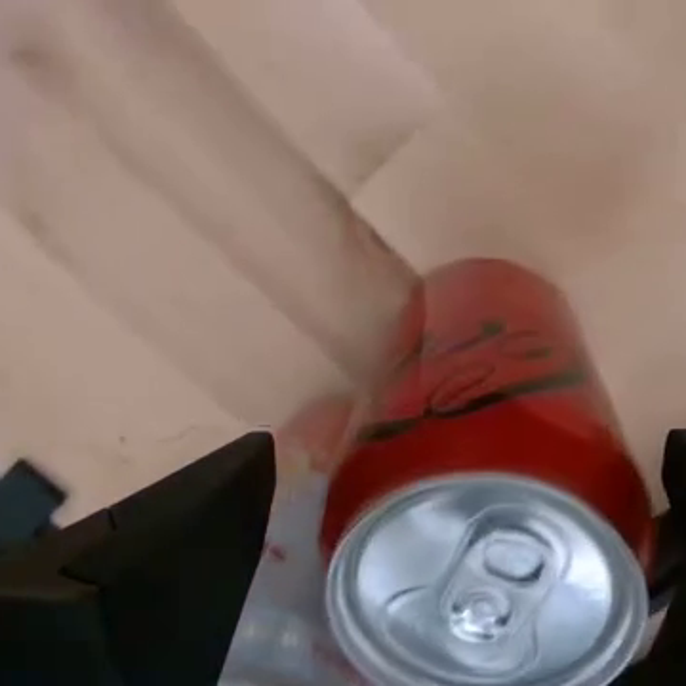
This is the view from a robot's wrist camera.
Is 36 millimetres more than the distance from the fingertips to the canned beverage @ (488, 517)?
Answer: Yes
